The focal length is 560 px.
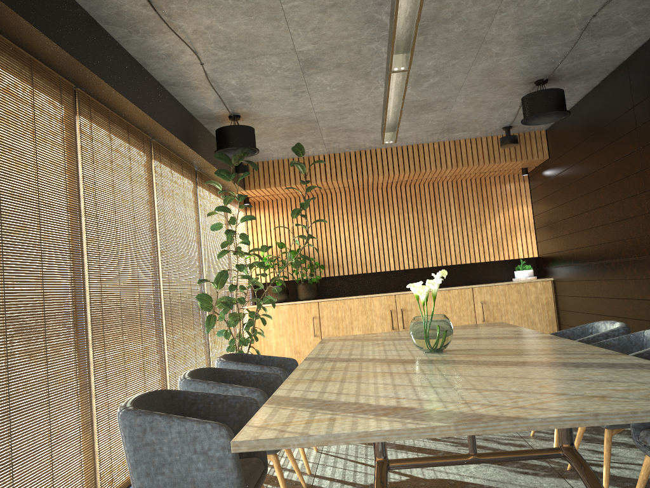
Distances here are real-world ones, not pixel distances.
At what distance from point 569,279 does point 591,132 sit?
7.45 ft

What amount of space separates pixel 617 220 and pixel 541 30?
8.47 feet

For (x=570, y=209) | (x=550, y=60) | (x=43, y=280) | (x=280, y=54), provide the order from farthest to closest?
(x=570, y=209), (x=550, y=60), (x=280, y=54), (x=43, y=280)

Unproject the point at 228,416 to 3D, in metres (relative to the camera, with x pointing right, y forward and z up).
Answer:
(-0.55, 3.24, -0.99)

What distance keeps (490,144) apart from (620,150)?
99.1 inches

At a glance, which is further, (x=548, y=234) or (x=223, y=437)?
(x=548, y=234)

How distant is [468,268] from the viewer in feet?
31.9

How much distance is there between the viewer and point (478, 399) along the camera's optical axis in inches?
85.9

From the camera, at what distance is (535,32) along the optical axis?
16.3ft

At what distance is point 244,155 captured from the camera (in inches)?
251

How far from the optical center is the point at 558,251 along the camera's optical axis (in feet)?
27.7

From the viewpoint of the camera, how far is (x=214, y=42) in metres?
4.59

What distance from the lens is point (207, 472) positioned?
264 cm

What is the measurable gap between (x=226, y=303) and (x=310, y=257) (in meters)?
3.49

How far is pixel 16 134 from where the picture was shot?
3.38 meters

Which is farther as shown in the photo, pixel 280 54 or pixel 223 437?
pixel 280 54

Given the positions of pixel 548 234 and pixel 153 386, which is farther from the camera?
pixel 548 234

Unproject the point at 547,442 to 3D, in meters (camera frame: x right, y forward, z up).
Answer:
(1.83, 4.62, -1.63)

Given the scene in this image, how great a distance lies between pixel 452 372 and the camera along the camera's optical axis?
9.49 ft

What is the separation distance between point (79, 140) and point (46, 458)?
2.20 m

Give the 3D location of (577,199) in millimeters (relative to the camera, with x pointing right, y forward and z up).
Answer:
(3363, 7485, 595)

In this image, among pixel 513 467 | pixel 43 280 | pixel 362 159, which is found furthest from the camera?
pixel 362 159

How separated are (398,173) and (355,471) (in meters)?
5.18
